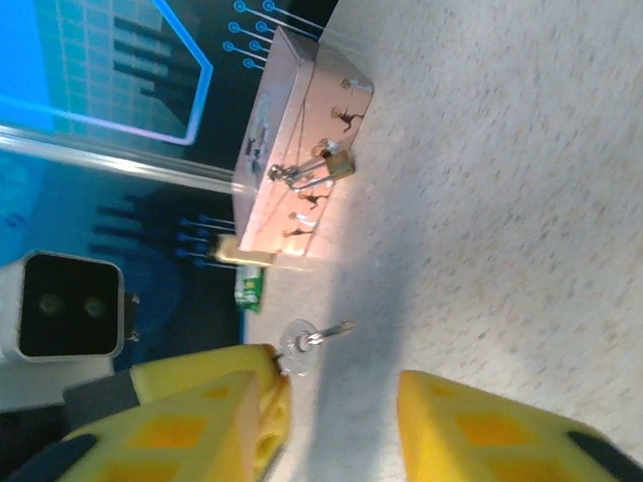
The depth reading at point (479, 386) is 0.240 meters.
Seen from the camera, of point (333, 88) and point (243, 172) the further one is point (243, 172).
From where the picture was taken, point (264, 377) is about 0.115 meters away.
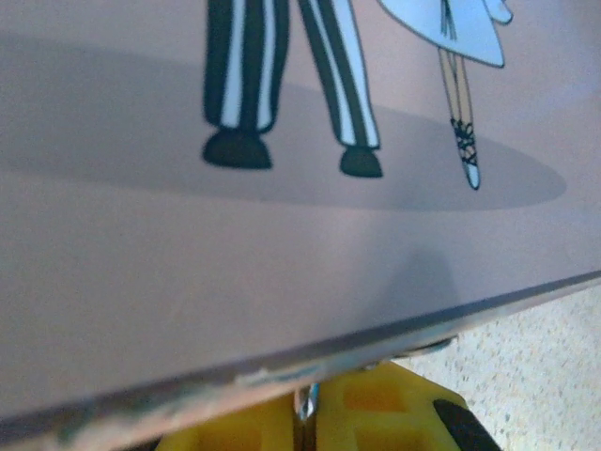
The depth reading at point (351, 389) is 0.070 meters.
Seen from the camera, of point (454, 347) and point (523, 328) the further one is point (523, 328).
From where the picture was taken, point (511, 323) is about 0.228 meters away.
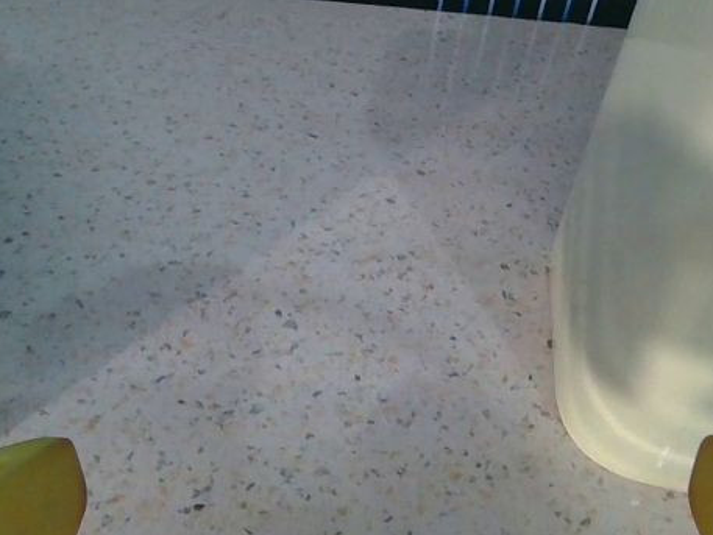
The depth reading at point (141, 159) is 0.281 meters.
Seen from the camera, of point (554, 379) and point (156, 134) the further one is point (156, 134).
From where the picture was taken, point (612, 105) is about 0.184 meters away.
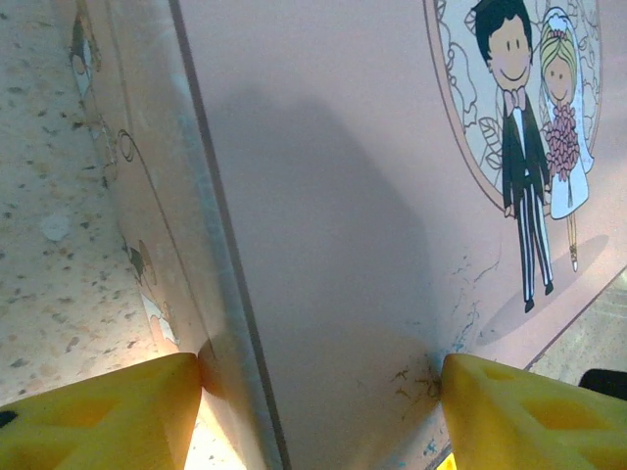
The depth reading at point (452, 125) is 0.093 meters.
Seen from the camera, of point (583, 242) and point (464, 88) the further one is point (583, 242).
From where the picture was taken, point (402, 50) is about 0.081 meters away.
